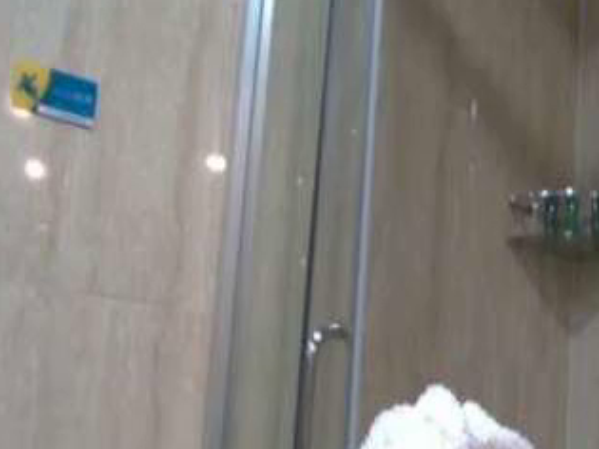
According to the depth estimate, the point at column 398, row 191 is 1.31 meters from the camera.
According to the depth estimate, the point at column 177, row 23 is 1.19 meters from the camera.
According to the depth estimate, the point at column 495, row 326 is 1.34 meters from the camera.
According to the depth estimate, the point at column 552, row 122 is 1.46 meters from the camera.
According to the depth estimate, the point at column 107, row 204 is 1.11 meters from the camera.
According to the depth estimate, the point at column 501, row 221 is 1.38 meters from the camera.
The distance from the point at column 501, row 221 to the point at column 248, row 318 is 0.62 meters.
